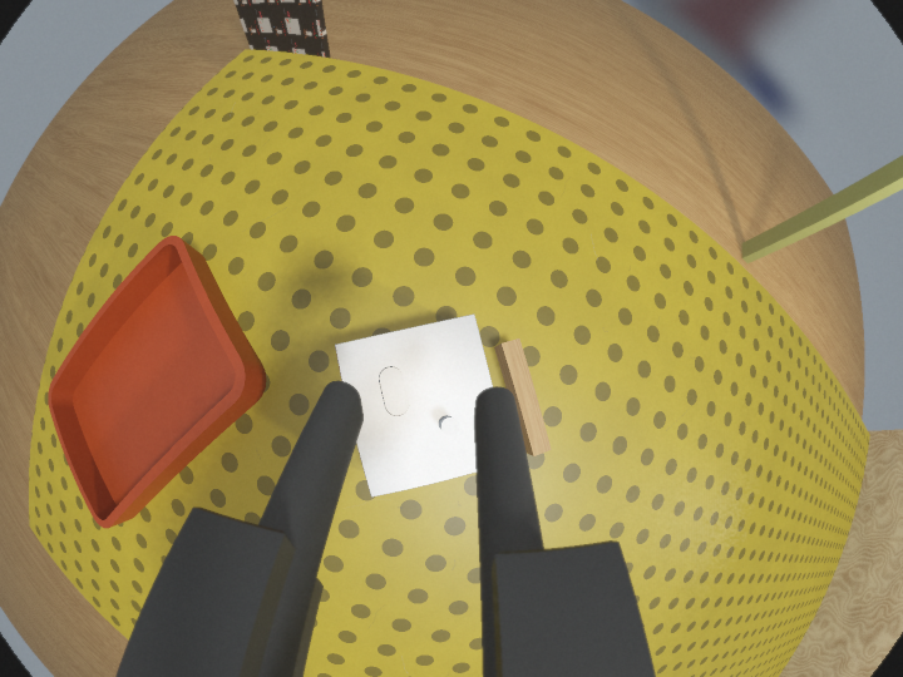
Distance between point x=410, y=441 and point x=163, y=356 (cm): 21.1 cm
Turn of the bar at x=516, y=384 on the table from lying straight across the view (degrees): 74 deg
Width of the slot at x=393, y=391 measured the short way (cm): 1.4 cm
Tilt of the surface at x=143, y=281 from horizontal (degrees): 90 deg
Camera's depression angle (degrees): 78 deg
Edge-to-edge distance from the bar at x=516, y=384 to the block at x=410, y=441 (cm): 1.8 cm
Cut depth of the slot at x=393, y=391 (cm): 0.6 cm
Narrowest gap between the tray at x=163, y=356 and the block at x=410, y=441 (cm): 6.3 cm
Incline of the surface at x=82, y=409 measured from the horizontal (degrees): 2 deg
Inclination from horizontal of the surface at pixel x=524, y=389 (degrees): 0 deg
